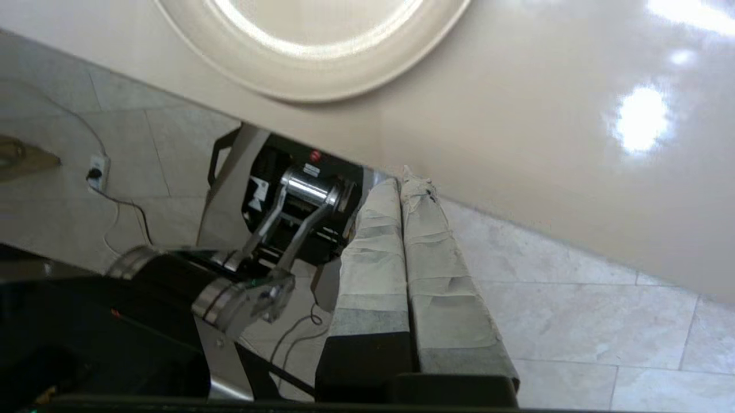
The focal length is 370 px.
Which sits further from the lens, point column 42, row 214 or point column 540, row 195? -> Point column 42, row 214
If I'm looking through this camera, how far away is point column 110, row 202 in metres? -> Approximately 1.50 metres
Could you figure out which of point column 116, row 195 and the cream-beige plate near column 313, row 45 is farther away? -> Point column 116, row 195
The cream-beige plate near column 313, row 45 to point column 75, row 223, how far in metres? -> Approximately 1.88 metres
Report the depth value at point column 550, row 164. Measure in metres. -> Approximately 0.22 metres
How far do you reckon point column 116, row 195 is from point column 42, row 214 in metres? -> Approximately 0.49 metres
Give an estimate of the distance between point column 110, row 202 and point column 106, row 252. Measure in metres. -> Approximately 0.29 metres
